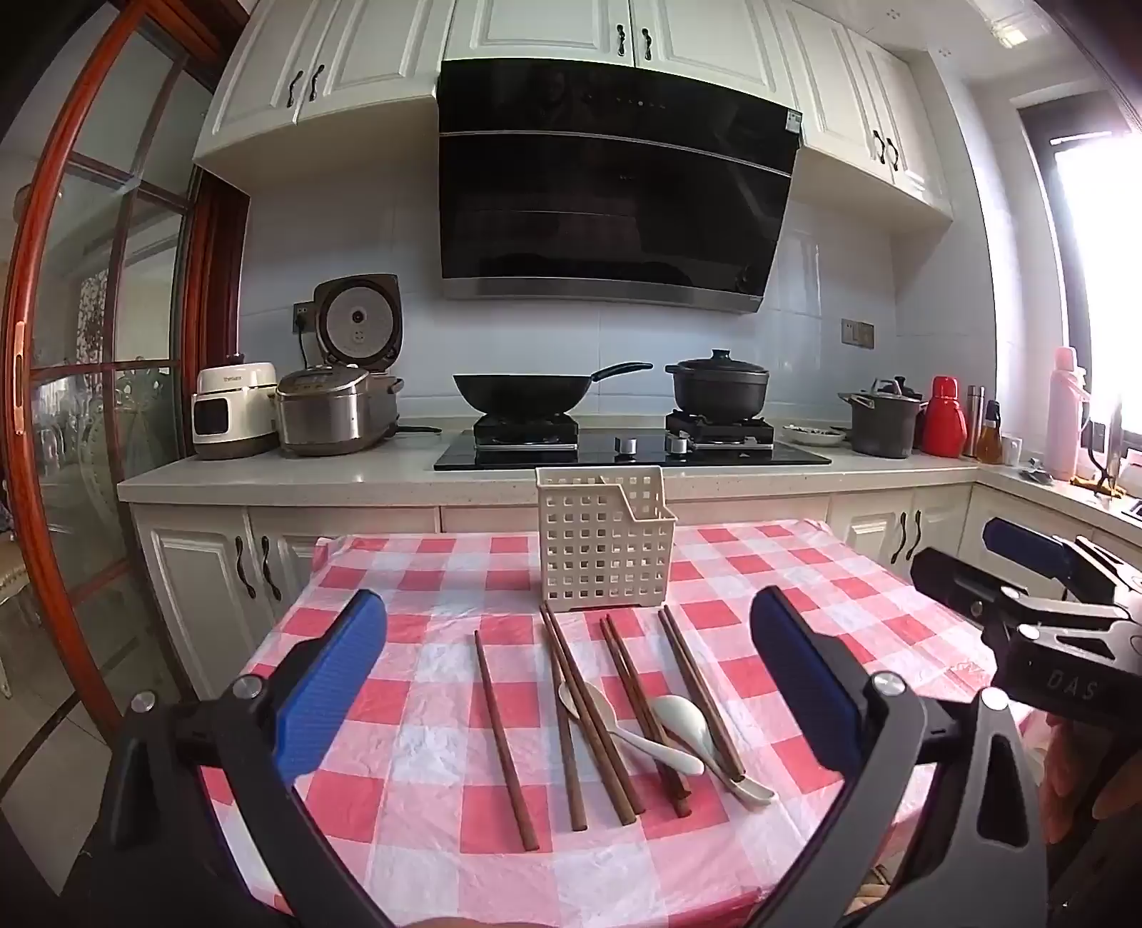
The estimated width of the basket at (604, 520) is 14.2 cm.
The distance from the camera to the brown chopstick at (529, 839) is 19.4 cm.
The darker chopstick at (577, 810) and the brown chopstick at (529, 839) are 3.8 cm apart.
